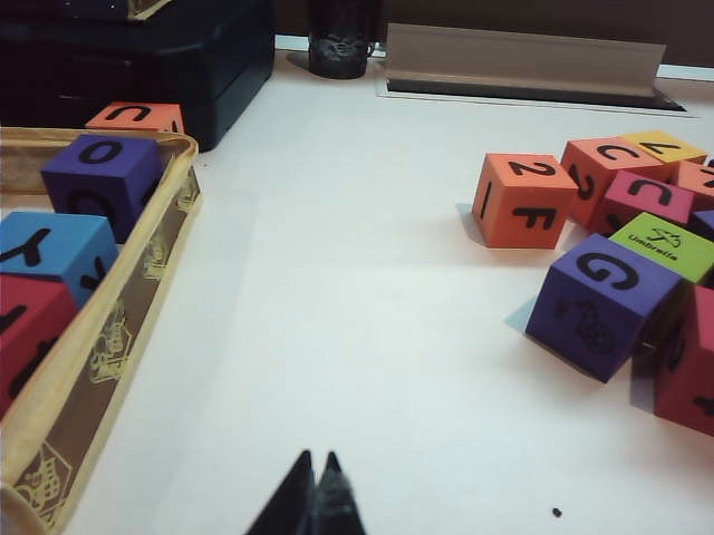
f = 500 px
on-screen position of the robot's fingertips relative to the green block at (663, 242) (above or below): Below.
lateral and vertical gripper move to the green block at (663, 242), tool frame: Right by 17.8 cm and down by 4.9 cm.
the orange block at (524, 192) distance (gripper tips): 28.2 cm.
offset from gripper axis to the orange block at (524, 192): Right by 11.2 cm and down by 3.9 cm.
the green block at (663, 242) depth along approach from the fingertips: 20.1 cm.
